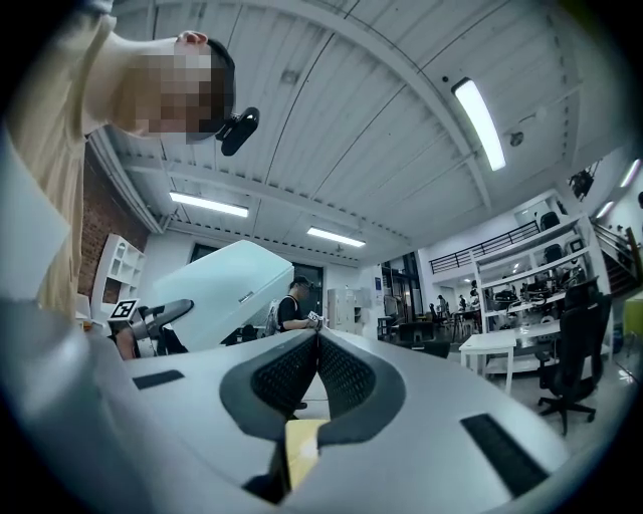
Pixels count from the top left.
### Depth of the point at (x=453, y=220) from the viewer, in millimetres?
2599 millimetres

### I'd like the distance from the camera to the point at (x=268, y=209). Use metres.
2.660 metres

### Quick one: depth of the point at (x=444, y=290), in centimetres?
515.8 centimetres

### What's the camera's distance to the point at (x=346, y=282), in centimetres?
475.5 centimetres

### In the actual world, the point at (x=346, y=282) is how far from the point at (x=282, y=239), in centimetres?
239.0 centimetres

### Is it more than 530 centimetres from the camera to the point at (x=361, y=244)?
No

